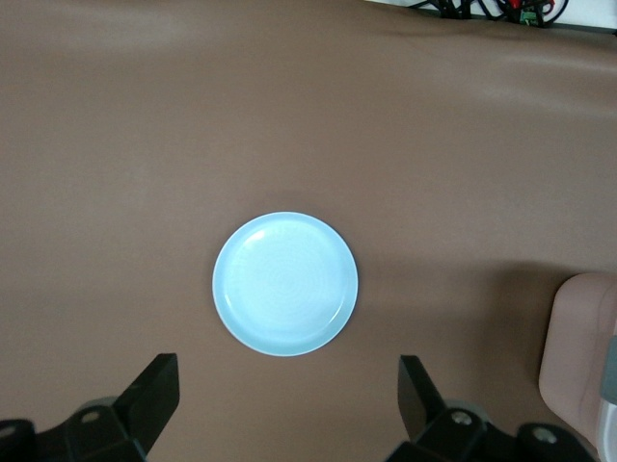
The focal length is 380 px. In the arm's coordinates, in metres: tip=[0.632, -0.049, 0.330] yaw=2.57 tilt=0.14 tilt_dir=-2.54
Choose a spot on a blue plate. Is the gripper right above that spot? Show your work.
Blue plate: at (285, 273)
Where the gripper would land: (291, 291)
Offset right in the image ≈ -0.007 m
Offset up in the image ≈ 0.024 m
Image right, in the arm's axes = (cos(yaw), sin(yaw)) = (cos(2.57), sin(2.57)) = (-0.841, 0.541)
Image up, in the arm's axes = (-sin(yaw), cos(yaw)) = (-0.541, -0.841)
Move = offset right * image right + offset up * image up = -0.007 * (-0.841, 0.541) + 0.024 * (-0.541, -0.841) = (-0.007, -0.024) m
Target = tip + move = (0.632, -0.049) + (-0.007, -0.024) = (0.625, -0.073) m
Distance to move = sqrt((-0.007)^2 + (-0.024)^2) = 0.025 m
Lined up (within 0.02 m)? 0.025 >= 0.02, so no
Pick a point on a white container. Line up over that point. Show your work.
White container: at (576, 372)
Where the gripper would land: (291, 291)
Offset right in the image ≈ 0.328 m
Offset up in the image ≈ -0.094 m
Image right, in the arm's axes = (cos(yaw), sin(yaw)) = (cos(2.57), sin(2.57)) = (-0.841, 0.541)
Image up, in the arm's axes = (-sin(yaw), cos(yaw)) = (-0.541, -0.841)
Move = offset right * image right + offset up * image up = 0.328 * (-0.841, 0.541) + (-0.094) * (-0.541, -0.841) = (-0.225, 0.257) m
Target = tip + move = (0.632, -0.049) + (-0.225, 0.257) = (0.407, 0.208) m
Distance to move = sqrt((-0.225)^2 + 0.257^2) = 0.342 m
Lined up already (within 0.02 m)? 0.342 >= 0.02, so no
